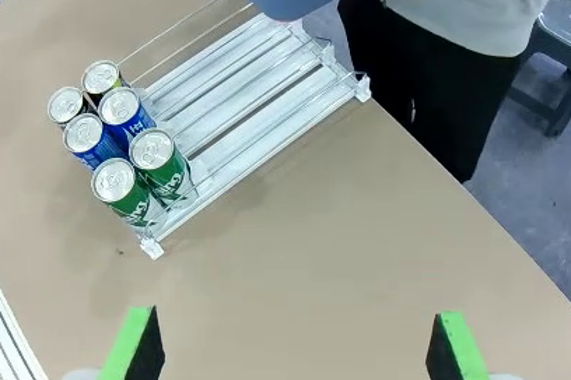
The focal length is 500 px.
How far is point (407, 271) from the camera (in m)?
0.611
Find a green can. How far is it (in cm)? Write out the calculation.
Location: (116, 183)
Endpoints: (110, 207), (145, 183)
Apparent size = √((145 − 110)² + (207 − 183)²) = 42 px
True size ≈ 4.8 cm
Depth = focal length × true size ÷ apparent size = 500 × 4.8 ÷ 42 = 57.1 cm
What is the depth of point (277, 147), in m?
0.682
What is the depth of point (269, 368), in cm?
57.8
